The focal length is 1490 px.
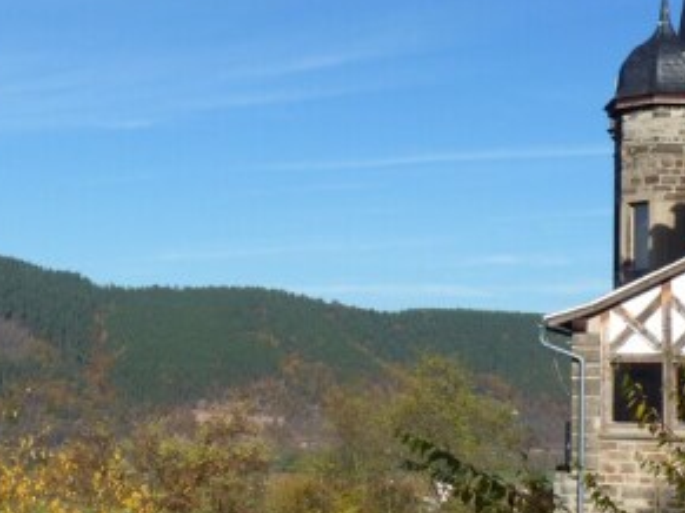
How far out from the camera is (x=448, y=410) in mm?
39626

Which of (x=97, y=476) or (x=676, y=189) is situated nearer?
(x=97, y=476)

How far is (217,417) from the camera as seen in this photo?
38464 mm

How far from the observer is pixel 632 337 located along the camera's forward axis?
58.4 ft

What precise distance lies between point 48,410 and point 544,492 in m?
37.3

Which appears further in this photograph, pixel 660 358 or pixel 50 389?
pixel 50 389

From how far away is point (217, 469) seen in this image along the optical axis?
35.2m

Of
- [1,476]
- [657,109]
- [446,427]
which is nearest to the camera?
[1,476]

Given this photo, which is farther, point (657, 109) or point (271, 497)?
point (271, 497)

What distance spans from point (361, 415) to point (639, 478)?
86.0ft

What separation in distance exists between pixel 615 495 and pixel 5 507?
7.27 metres

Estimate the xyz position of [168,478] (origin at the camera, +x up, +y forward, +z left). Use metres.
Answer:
(-5.17, 34.35, 4.05)

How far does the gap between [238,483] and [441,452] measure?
29.6 meters

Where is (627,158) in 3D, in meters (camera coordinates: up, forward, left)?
(1.39, 21.34, -4.06)

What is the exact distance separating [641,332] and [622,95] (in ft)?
16.2

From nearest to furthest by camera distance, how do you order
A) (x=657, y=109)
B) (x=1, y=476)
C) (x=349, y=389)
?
(x=1, y=476) → (x=657, y=109) → (x=349, y=389)

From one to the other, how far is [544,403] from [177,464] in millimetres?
45203

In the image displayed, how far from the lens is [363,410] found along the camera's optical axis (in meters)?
44.2

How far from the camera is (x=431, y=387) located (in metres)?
40.4

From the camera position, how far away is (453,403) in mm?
40040

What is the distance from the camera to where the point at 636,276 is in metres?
21.3

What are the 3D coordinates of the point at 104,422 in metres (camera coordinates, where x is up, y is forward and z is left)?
(-4.01, 35.68, 5.74)

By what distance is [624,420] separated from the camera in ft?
61.0
